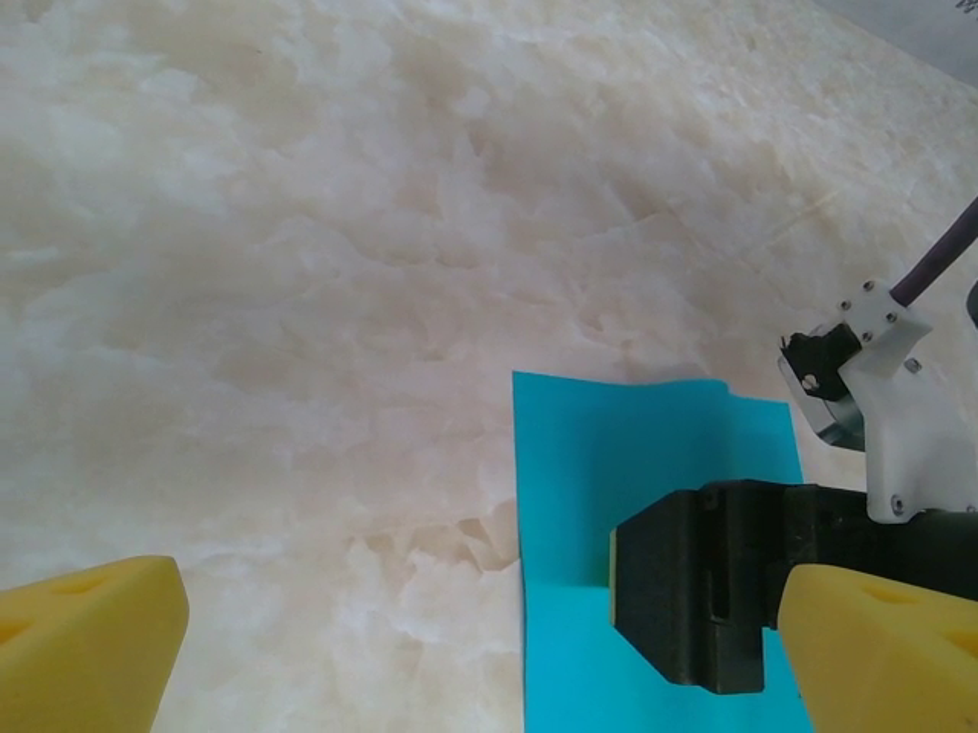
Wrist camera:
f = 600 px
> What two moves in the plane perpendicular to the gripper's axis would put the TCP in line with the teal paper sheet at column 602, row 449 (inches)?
Right 2.1 inches; down 3.1 inches.
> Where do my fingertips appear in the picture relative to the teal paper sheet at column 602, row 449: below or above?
Below.
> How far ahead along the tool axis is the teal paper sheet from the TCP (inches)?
6.2 inches.
